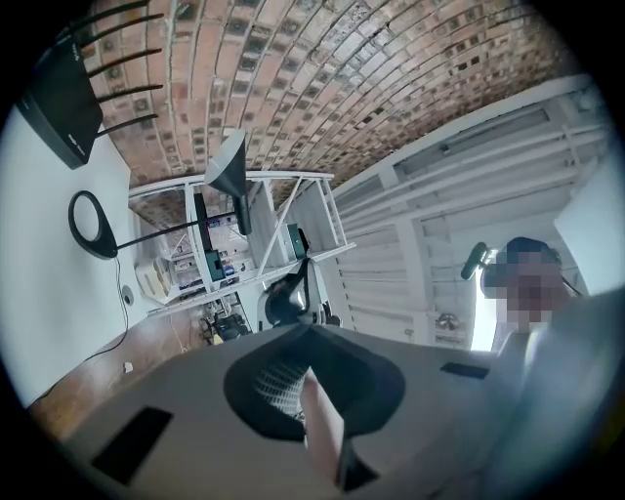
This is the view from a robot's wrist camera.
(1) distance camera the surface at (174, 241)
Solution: 1.32 m.
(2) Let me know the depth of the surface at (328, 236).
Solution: 1.20 m.
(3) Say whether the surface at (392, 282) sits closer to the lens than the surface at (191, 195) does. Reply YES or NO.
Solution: NO.
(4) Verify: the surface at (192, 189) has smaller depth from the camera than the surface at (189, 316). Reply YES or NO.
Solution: YES.
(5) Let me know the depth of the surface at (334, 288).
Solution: 2.96 m.
